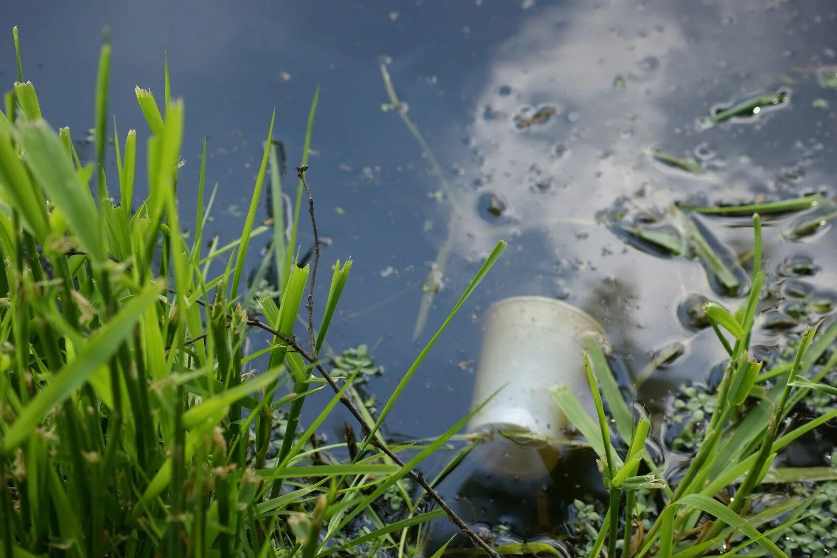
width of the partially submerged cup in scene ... 7.3 centimeters
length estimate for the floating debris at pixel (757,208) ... 10.7 centimeters
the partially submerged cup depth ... 61.7 centimeters
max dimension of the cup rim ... 7.7 centimeters
